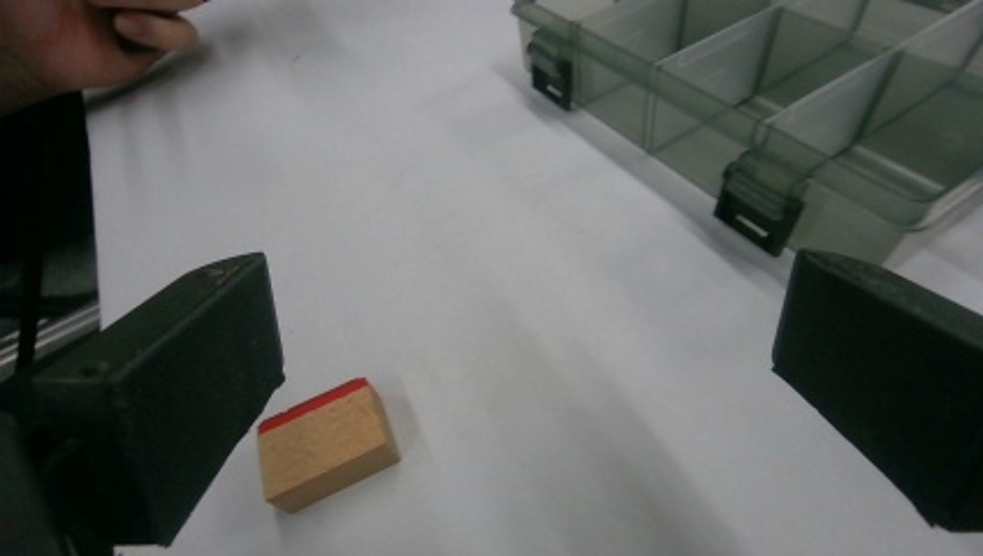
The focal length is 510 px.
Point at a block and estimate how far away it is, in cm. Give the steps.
Pixel: (328, 445)
Endpoints: (260, 475), (385, 415)
Span in the image = √((385 − 260)² + (475 − 415)²) = 139 px
Actual span ≈ 3.7 cm
Distance = focal length × actual span ÷ span in the image = 510 × 3.7 ÷ 139 = 13.6 cm
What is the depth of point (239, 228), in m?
0.227
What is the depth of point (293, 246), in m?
0.214
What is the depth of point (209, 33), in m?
0.366
